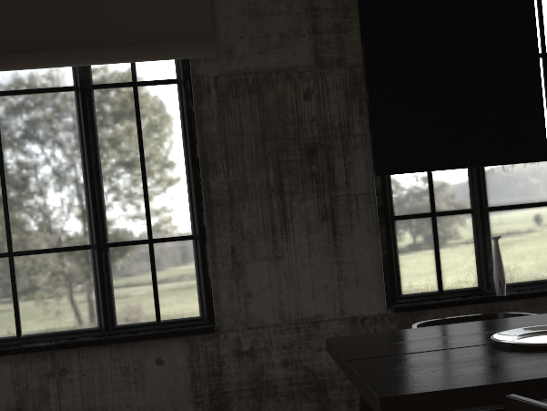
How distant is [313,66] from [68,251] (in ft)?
6.58

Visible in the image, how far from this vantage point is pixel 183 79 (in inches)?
214

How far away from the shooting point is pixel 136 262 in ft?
17.7

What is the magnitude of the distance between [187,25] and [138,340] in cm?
204

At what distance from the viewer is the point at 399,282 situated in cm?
545

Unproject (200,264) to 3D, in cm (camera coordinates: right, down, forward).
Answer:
(-48, 39, 538)

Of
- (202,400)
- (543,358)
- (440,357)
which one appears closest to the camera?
(543,358)

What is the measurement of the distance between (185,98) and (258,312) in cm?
148

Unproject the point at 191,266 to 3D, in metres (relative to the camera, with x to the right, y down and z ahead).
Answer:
(-0.54, 0.41, 5.41)

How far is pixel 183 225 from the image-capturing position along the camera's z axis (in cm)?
542

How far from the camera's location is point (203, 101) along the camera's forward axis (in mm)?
5361

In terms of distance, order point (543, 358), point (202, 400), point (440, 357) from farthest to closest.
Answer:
point (202, 400) > point (440, 357) > point (543, 358)

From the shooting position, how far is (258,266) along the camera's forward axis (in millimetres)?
5324

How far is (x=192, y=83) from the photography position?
5.36 meters

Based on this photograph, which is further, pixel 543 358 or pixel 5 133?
pixel 5 133

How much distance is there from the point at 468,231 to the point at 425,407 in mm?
3145

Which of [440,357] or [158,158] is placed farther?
[158,158]

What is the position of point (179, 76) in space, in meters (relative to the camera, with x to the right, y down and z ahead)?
(-0.61, -0.85, 5.45)

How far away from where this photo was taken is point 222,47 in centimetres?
538

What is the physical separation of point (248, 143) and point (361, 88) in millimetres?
844

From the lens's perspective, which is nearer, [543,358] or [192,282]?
[543,358]

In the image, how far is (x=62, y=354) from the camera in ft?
17.2

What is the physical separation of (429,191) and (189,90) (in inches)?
68.8
